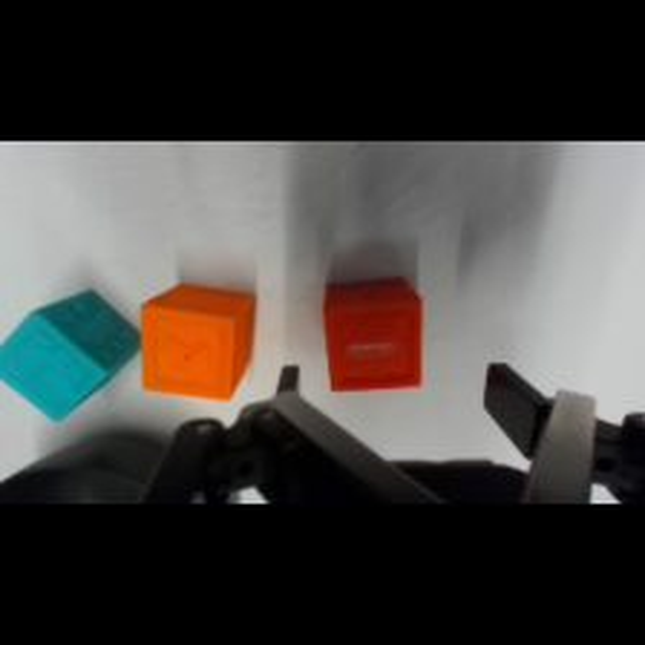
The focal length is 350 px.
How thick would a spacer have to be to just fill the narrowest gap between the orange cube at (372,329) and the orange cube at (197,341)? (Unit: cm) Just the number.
4.8
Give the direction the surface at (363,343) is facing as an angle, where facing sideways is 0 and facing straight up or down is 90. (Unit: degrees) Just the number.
89
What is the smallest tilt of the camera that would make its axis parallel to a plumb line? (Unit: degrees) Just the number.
18
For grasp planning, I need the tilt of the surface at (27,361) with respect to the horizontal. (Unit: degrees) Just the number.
1
